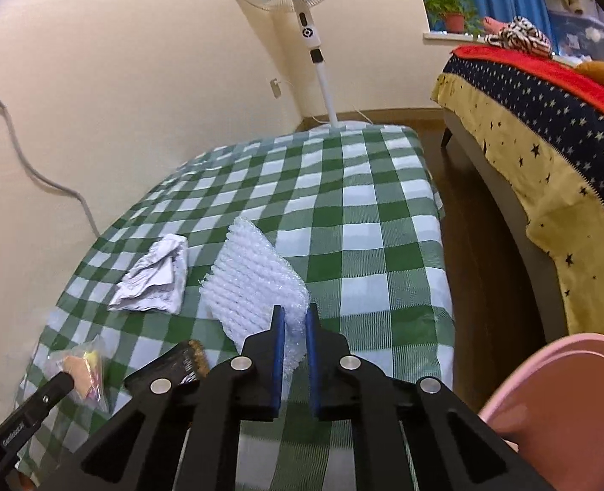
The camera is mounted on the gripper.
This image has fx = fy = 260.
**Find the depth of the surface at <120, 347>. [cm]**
18.9

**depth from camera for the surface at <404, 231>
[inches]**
7.9

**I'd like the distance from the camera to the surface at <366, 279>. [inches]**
7.0

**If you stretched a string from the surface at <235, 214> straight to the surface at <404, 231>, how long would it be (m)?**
0.190

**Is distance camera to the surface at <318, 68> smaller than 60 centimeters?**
no

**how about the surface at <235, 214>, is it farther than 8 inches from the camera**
yes

